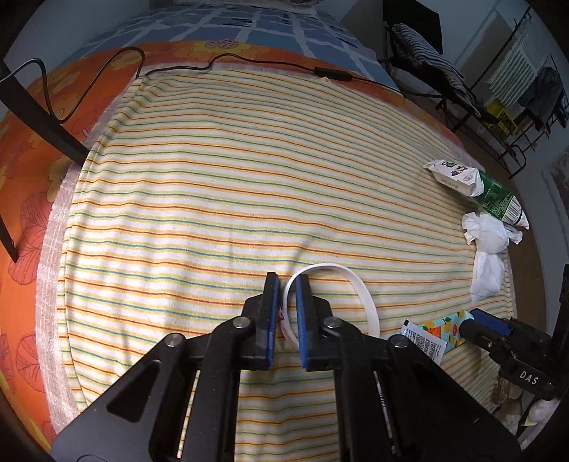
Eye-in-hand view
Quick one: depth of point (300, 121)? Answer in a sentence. That's 188 mm.
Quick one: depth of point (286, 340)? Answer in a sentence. That's 113 mm.
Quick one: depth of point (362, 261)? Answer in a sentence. That's 148 mm.
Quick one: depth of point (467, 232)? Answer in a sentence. That's 196 mm.
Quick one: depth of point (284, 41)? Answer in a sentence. That's 387 mm.
